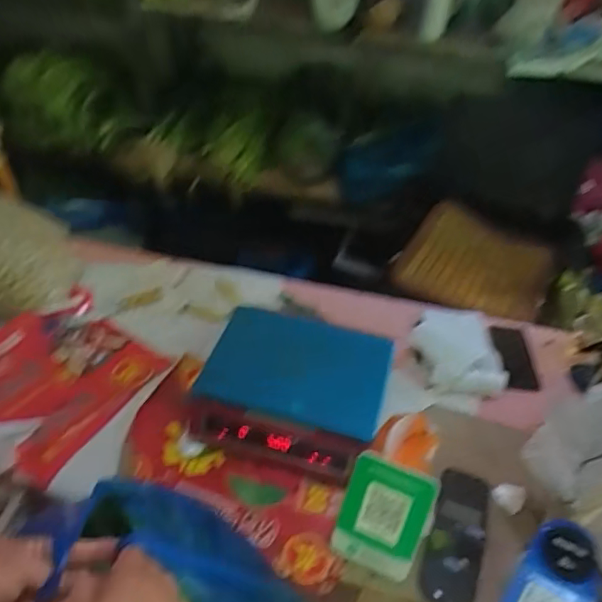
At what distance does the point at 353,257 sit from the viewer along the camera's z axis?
214.9 cm

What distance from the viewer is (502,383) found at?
103.1 centimetres

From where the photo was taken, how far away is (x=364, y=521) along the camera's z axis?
0.76 m

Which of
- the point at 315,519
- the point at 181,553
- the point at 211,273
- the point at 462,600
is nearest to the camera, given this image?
the point at 181,553

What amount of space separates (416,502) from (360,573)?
0.14m

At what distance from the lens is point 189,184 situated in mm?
1807

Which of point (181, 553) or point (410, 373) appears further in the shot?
point (410, 373)

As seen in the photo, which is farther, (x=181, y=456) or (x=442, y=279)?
(x=442, y=279)

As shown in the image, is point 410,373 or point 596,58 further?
point 596,58

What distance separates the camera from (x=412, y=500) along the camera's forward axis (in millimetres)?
742

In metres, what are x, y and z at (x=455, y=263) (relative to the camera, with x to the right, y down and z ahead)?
(0.478, -0.116, 1.703)

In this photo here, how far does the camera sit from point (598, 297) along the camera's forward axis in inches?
62.96

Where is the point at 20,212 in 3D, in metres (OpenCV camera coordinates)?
(-0.564, -0.178, 1.102)

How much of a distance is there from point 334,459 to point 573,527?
33.4cm

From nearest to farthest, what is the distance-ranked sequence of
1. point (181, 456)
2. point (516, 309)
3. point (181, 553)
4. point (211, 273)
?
point (181, 553) → point (181, 456) → point (211, 273) → point (516, 309)

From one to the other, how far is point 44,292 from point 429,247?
44.97 inches

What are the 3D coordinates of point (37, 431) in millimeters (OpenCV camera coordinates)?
(-440, 217, 915)

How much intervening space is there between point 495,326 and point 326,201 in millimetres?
910

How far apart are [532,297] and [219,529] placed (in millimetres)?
1165

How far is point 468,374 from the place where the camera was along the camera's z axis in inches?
39.41

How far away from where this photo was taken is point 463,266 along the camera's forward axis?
5.547 feet

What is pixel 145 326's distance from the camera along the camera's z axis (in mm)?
1126

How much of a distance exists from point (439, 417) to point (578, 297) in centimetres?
103.2
